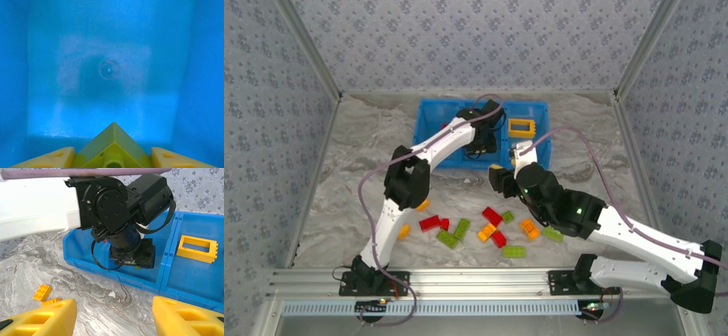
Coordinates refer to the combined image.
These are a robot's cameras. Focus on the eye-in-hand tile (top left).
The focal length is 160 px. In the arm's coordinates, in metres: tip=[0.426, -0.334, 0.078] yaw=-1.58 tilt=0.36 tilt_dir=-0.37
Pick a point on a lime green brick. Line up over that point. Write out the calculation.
Lime green brick: at (114, 141)
Going straight down, the gripper lands at: (112, 156)
Gap right in the picture ≈ -0.001 m
Gap up in the picture ≈ 0.016 m
Picture right, in the arm's axes = (cos(yaw), sin(yaw)) = (cos(-1.58), sin(-1.58)) = (-0.009, -1.000)
Picture up, in the arm's axes = (-sin(yaw), cos(yaw)) = (1.000, -0.009)
Move = gap right × picture right + gap up × picture up = -0.001 × (-0.009, -1.000) + 0.016 × (1.000, -0.009) = (0.016, 0.001) m
Goal = tip + move = (0.426, -0.334) + (0.016, 0.001) = (0.442, -0.333) m
Distance to move = √(0.016² + 0.001²) = 0.016 m
Lined up before moving (within 0.02 m)? 0.016 < 0.02, so yes
